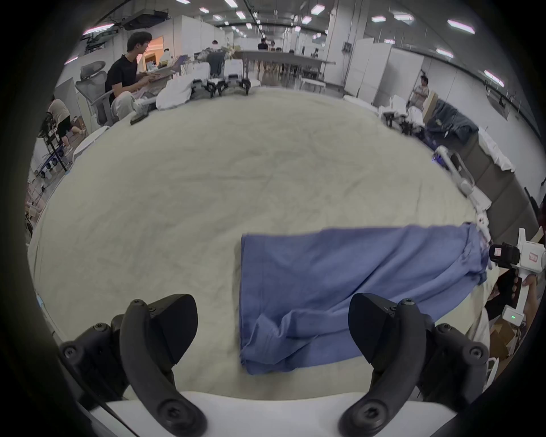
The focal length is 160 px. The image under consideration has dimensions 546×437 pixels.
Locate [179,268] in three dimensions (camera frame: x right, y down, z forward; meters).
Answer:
(-0.103, 0.055, 0.153)

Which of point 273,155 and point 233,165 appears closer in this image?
point 233,165

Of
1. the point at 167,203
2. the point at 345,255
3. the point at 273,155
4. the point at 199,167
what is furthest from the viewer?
the point at 273,155

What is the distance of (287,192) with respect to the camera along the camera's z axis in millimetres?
232

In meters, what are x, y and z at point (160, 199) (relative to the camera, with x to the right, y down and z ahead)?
(-0.171, -0.029, 0.205)

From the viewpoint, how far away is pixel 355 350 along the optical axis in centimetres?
11.7

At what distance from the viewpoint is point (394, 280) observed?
0.163 metres

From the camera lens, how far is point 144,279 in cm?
13.7

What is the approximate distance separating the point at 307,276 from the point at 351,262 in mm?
61

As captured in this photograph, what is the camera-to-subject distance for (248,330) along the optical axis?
0.124 metres

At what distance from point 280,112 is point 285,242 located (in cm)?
45.0

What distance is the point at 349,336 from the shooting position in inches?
4.95

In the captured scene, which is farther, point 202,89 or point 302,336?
point 202,89

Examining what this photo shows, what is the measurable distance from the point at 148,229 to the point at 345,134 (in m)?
0.506

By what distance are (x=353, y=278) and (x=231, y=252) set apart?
0.142 meters

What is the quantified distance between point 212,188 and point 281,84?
179.09 inches

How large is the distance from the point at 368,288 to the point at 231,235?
0.574 ft

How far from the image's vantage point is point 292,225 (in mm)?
200

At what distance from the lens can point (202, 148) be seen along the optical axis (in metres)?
0.286

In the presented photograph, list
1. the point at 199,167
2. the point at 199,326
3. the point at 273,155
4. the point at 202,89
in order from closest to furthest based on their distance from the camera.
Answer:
the point at 199,326 → the point at 199,167 → the point at 273,155 → the point at 202,89

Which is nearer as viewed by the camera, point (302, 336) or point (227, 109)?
point (302, 336)

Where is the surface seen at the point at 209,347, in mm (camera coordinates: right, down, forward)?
(-60, 120, 111)

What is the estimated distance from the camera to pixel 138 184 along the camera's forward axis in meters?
0.219
